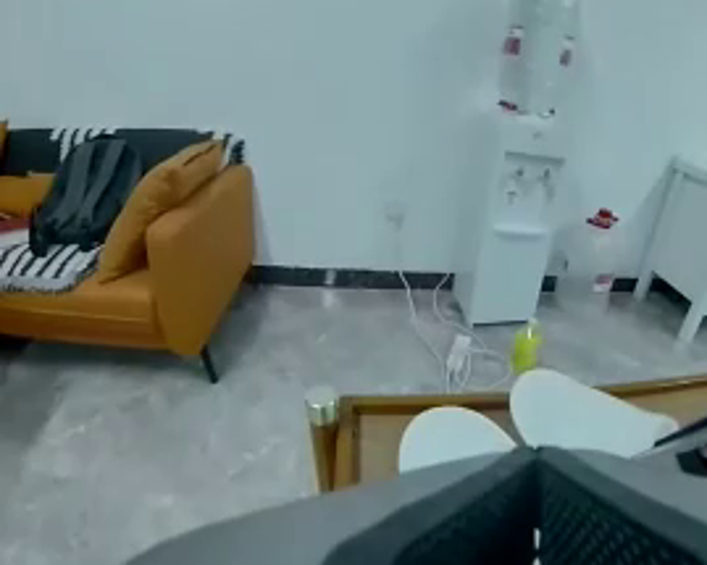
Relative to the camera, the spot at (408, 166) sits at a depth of 1.6 m.
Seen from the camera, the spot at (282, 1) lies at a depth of 1.3 m.
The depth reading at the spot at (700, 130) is 1.3 m.
